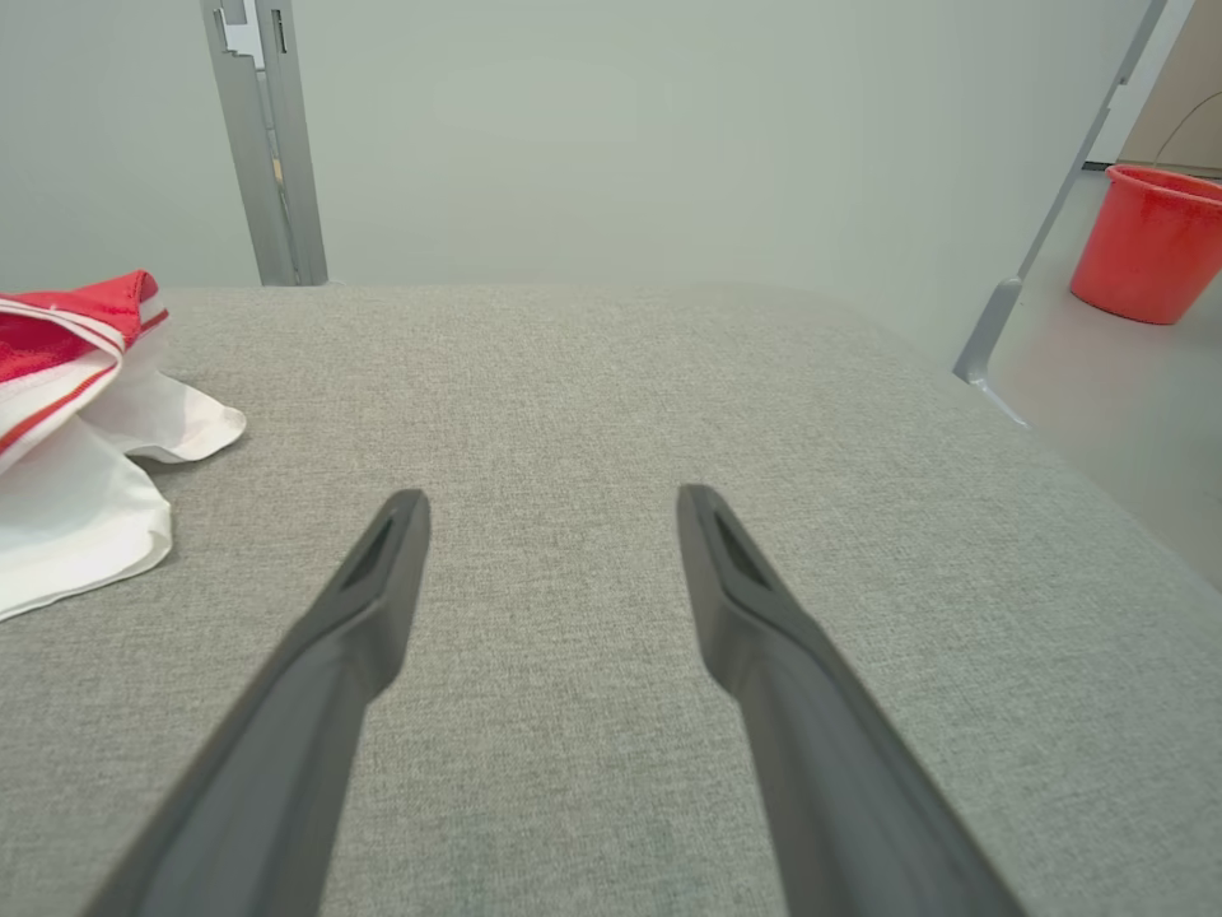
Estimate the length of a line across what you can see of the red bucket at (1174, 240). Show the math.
Real span ~ 33.6 cm
Opposite edges: (1147, 323), (1196, 178)
Apparent span = sqrt((1196 - 1147)**2 + (323 - 178)**2) = 153 px
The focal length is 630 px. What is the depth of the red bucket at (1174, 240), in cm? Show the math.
Depth = focal length * real span / apparent span = 630 * 33.6 / 153 = 138.4 cm
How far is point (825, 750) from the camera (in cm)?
6.4
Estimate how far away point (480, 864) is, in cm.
15.3
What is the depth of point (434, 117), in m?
0.64
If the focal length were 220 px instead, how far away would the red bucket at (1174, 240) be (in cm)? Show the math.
Depth = focal length * real span / apparent span = 220 * 33.6 / 153 = 48.3 cm
